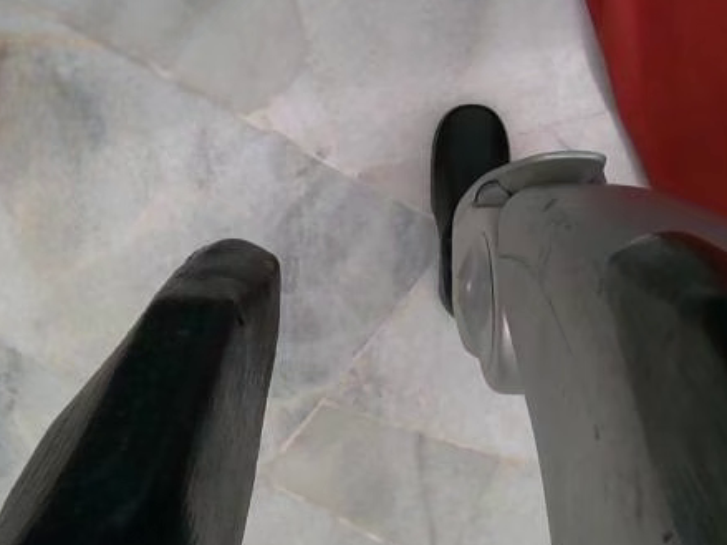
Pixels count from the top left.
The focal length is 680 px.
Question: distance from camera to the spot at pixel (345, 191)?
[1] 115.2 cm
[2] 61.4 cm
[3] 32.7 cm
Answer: 2

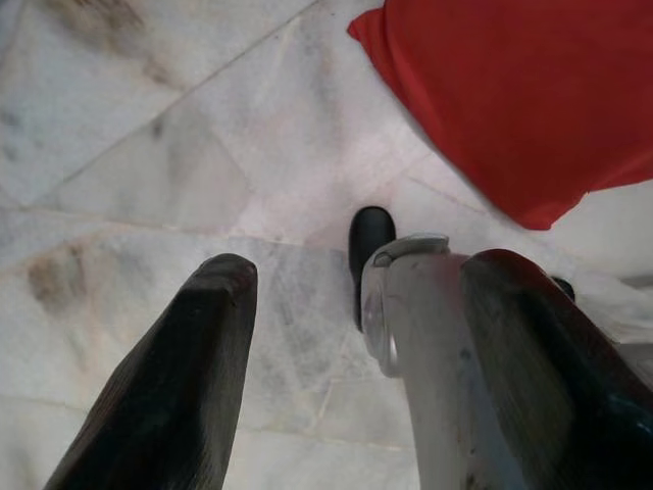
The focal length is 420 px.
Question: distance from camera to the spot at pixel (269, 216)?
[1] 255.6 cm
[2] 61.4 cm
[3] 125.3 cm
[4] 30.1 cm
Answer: 2

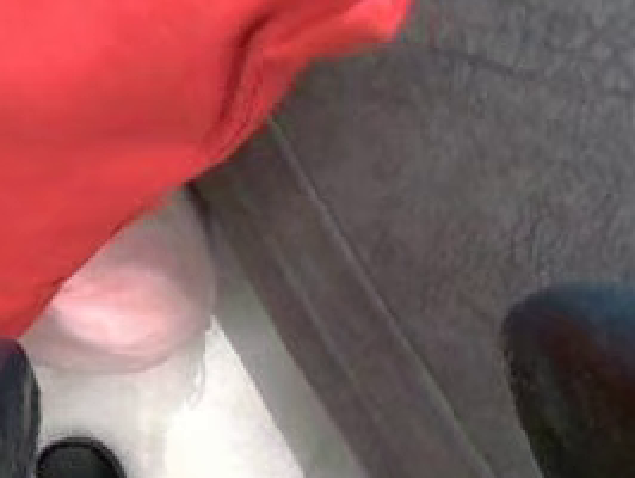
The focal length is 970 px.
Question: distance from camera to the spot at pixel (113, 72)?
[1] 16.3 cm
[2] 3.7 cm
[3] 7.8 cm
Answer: 1

